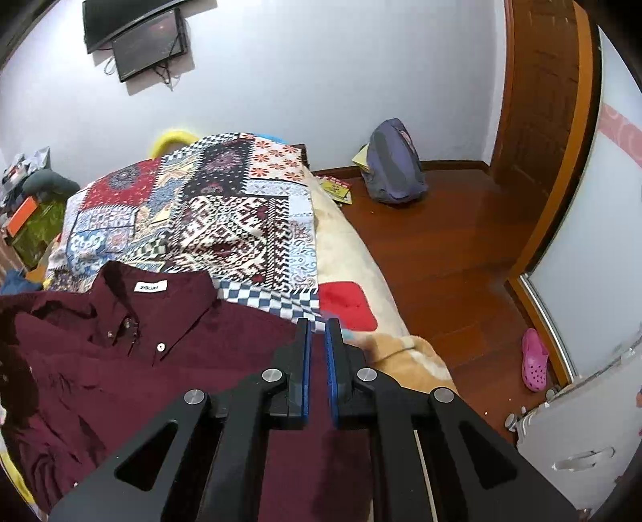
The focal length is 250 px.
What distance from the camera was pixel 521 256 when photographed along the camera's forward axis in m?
0.711

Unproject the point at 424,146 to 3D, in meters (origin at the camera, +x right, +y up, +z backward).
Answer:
(0.740, 0.790, -1.381)

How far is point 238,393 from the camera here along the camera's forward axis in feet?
0.216

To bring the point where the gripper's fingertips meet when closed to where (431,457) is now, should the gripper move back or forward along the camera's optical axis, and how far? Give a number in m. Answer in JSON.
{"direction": "back", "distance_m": 0.080}

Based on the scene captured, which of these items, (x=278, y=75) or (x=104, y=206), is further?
(x=278, y=75)

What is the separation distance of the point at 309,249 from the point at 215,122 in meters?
1.136

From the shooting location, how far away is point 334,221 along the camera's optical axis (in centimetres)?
48.7

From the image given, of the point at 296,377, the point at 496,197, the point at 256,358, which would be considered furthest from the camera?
the point at 496,197

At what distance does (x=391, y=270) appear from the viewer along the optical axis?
98.5 cm

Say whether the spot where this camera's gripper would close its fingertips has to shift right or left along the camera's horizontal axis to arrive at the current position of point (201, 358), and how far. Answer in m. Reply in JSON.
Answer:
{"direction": "left", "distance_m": 0.129}

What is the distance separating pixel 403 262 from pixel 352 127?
0.833m

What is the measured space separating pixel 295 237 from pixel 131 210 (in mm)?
455

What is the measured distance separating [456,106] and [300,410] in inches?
70.60

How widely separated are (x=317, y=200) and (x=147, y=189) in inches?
18.50

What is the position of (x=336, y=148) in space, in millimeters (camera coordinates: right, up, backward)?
(137, 693, -1350)

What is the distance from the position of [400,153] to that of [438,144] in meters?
0.498

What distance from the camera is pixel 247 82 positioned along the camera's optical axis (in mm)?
977

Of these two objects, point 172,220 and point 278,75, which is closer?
point 172,220

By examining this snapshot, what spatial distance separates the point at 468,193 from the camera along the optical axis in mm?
1324

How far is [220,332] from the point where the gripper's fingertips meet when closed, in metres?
0.192

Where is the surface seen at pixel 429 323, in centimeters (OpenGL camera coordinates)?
(42.2, -20.7, -80.9)

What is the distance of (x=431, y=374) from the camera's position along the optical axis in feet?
0.850

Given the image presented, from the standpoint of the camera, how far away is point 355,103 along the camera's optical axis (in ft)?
3.748

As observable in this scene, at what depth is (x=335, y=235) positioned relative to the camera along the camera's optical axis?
1.519ft

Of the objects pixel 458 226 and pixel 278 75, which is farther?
pixel 458 226

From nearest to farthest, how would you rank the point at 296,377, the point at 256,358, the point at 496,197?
the point at 296,377 → the point at 256,358 → the point at 496,197

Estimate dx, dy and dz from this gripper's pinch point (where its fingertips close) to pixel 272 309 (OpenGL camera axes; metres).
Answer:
(-0.054, -0.021, -0.190)
